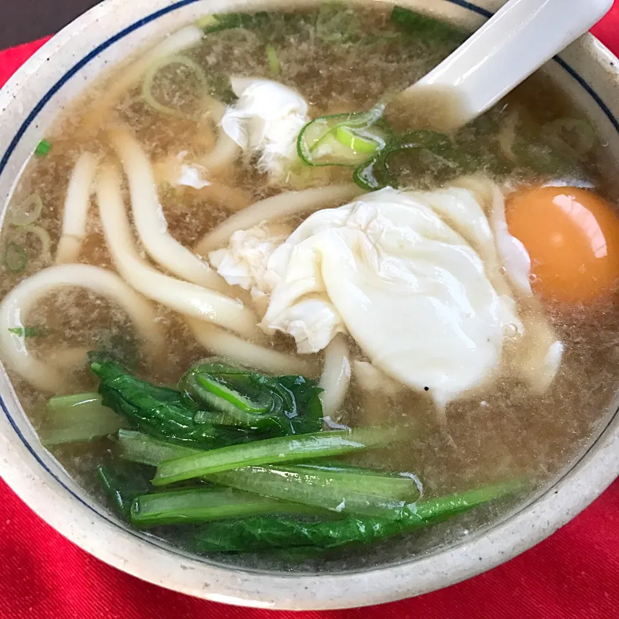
Q: how long the green leafy vegetable at (341, 528) is?
A: 0.084 m.
Q: Tell me the actual length of the chopped scallion piece at (342, 138).
A: 0.029 m.
Q: How wide is the thick white noodle at (156, 279) where the fingers would close on it?
A: 0.008 m.
Q: Determine whether the chopped scallion piece at (342, 138) is narrower than 0.029 m. (Y/N)
A: Y.
Q: Tell me the distance from the viewpoint to the chopped scallion piece at (342, 138).
A: 0.292 m.
Q: Work out how far the green leafy vegetable at (341, 528) is from the chopped scallion piece at (342, 138).
A: 0.124 m.
